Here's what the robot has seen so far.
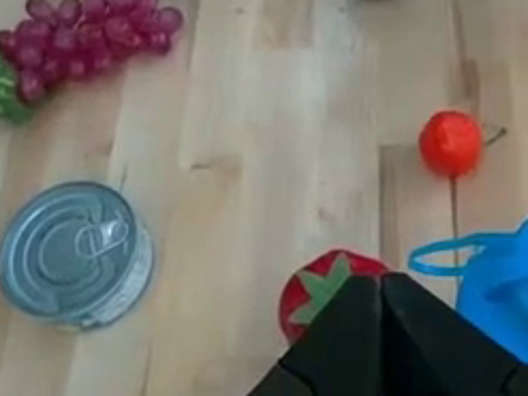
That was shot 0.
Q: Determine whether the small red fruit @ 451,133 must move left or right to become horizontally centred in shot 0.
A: left
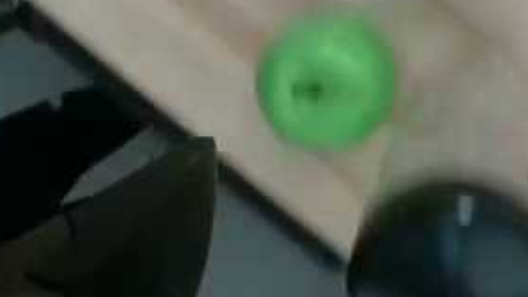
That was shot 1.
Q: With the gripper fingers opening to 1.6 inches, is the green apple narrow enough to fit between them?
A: no
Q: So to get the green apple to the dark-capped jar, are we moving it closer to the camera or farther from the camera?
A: closer
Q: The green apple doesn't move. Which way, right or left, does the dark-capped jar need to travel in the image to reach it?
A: left
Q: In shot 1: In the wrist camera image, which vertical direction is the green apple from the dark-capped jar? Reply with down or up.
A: up
